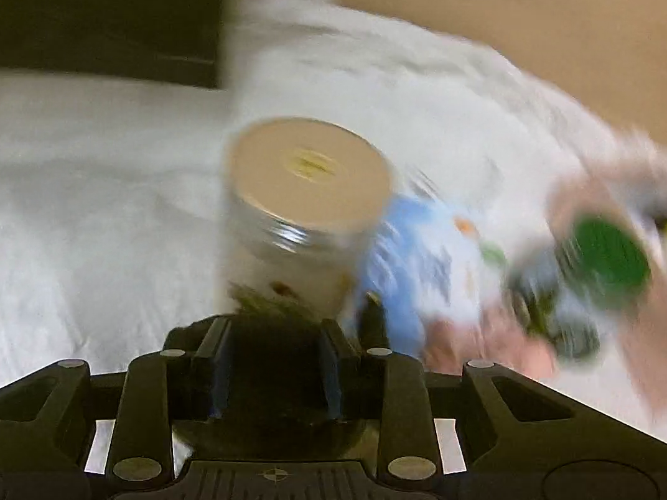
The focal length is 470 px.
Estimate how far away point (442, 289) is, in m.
0.27
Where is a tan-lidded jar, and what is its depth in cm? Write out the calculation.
Pixel: (308, 188)
Endpoints: (226, 210), (376, 225)
Span in pixels = sqrt((376 - 226)**2 + (225 - 210)**2) = 151 px
Physical span ~ 5.7 cm
Distance from the camera = focal length * physical span / span in pixels = 470 * 5.7 / 151 = 17.7 cm
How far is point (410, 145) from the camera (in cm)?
31.5
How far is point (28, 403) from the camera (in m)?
0.08
